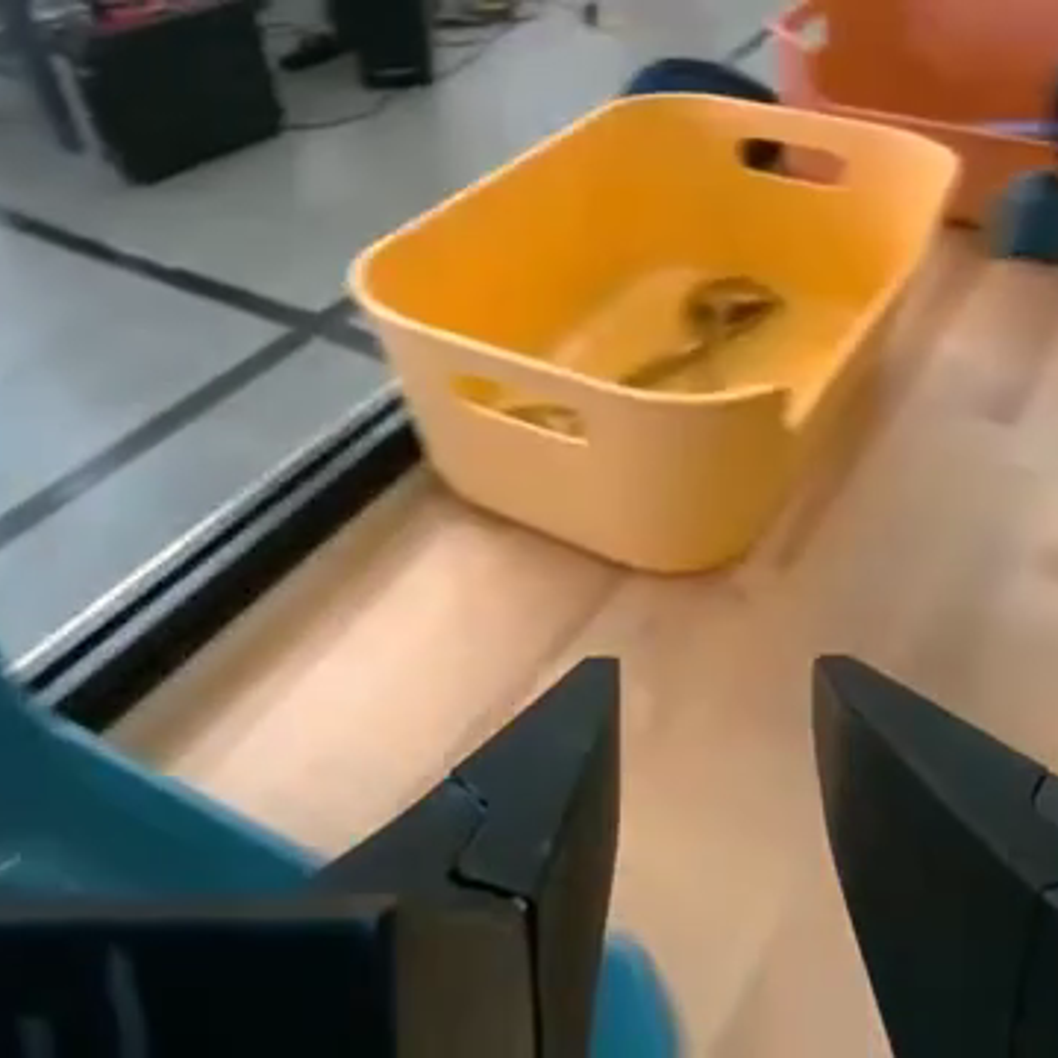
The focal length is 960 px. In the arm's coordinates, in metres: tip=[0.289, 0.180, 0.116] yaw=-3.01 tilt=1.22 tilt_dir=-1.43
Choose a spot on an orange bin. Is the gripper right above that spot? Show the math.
Orange bin: pixel (518, 292)
Going straight down, the gripper lands: below the picture
Gap right in the picture ≈ -0.059 m
Gap up in the picture ≈ 0.275 m
Picture right, in the arm's axes = (cos(yaw), sin(yaw)) = (cos(-3.01), sin(-3.01)) = (-0.991, -0.131)
Picture up, in the arm's axes = (-sin(yaw), cos(yaw)) = (0.131, -0.991)
Move = gap right · picture right + gap up · picture up = -0.059 · (-0.991, -0.131) + 0.275 · (0.131, -0.991) = (0.094, -0.265) m
New position = tip + move = (0.289, 0.180) + (0.094, -0.265) = (0.383, -0.085) m
Distance to move = √(0.094² + (-0.265)²) = 0.281 m
Lined up (within 0.02 m)? 0.281 ≥ 0.02, so no
